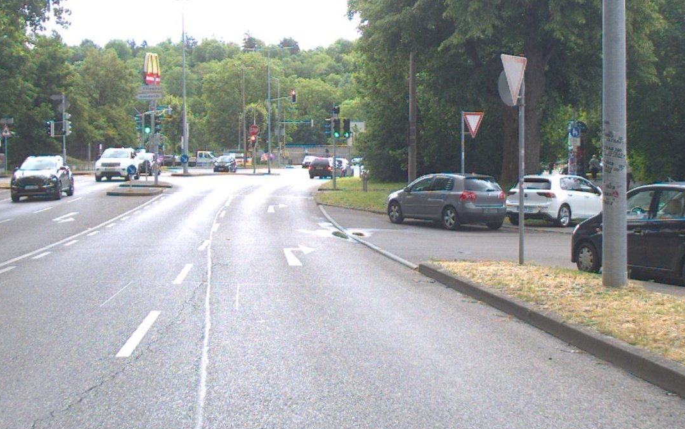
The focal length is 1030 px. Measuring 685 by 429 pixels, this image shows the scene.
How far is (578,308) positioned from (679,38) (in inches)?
1464

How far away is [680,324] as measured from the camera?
9853 mm

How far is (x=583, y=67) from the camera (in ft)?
126

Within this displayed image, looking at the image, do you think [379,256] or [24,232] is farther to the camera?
[24,232]

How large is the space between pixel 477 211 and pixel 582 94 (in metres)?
11.1

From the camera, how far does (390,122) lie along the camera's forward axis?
60.6 meters

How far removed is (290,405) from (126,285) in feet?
25.5

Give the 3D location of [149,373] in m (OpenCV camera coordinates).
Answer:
(-1.54, 1.20, 8.33)

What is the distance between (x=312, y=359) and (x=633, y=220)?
8.30m

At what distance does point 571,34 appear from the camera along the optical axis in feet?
107

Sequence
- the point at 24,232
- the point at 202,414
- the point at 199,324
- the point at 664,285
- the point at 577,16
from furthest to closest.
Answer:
the point at 577,16 → the point at 24,232 → the point at 664,285 → the point at 199,324 → the point at 202,414

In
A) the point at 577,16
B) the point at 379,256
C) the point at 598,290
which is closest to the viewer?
the point at 598,290

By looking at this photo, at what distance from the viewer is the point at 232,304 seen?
12731 mm

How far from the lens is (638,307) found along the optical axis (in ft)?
36.3

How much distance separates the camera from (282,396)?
24.8 ft

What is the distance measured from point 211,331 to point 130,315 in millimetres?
1375

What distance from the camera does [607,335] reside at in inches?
376

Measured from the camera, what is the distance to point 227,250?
20.8 m

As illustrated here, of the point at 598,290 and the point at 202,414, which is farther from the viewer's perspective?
the point at 598,290

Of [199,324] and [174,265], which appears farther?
[174,265]

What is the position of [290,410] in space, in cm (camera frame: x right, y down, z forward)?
(-36, 128, 721)

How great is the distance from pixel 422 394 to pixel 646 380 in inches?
74.0

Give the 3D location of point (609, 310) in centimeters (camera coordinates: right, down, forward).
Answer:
(282, 96, 1096)
